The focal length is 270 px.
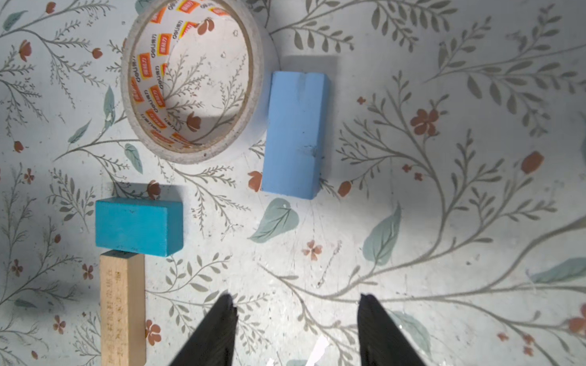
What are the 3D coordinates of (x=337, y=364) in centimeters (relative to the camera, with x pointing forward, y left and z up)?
(16.0, -2.6, -9.5)

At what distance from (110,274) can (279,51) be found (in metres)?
0.180

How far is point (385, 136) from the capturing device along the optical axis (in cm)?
13.8

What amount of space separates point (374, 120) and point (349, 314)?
0.101 metres

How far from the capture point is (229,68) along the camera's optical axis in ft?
0.530

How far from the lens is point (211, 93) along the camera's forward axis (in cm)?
16.7

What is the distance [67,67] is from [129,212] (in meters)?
0.127

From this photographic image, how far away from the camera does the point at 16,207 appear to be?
240mm

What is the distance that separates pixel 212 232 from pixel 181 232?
0.023 m

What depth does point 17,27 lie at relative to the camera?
0.220 metres

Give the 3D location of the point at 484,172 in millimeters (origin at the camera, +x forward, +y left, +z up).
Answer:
(126, -92, 5)

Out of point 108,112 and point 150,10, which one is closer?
point 150,10

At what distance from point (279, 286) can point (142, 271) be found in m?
0.103

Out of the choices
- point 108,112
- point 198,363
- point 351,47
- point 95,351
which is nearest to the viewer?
point 198,363

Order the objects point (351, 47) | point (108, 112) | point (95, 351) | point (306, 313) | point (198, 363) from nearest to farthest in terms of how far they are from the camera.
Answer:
point (198, 363)
point (351, 47)
point (306, 313)
point (108, 112)
point (95, 351)

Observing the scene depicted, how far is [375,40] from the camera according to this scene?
0.134 metres

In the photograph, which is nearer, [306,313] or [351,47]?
[351,47]

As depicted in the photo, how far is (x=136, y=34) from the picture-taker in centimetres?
15.1

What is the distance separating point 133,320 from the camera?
193mm

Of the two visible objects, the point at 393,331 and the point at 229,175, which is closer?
the point at 393,331

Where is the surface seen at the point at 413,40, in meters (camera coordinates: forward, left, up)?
(0.128, -0.062, 0.068)

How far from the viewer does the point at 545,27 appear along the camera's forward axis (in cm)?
11.1

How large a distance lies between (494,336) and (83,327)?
28.1 cm
